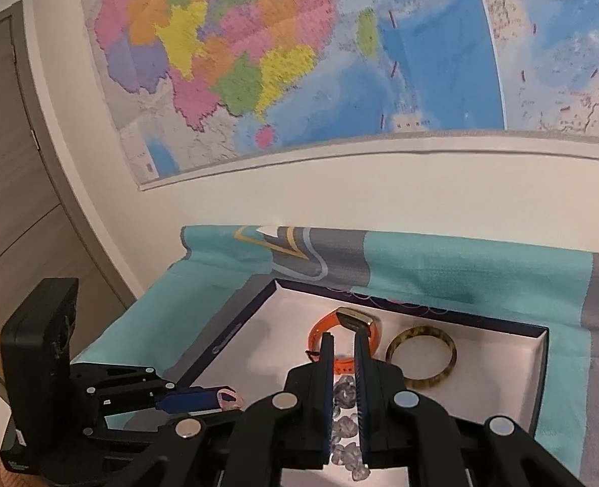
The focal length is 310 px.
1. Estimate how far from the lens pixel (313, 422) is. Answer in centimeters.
Approximately 7.0 cm.
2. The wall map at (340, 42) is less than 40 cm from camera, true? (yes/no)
Yes
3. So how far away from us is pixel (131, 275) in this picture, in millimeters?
The depth is 1373 mm.
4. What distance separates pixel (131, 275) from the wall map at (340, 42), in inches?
roughly 57.6 in
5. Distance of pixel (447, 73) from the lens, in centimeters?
Roughly 21.3 cm from the viewpoint.
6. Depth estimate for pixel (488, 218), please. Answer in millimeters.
Estimated at 261 mm.
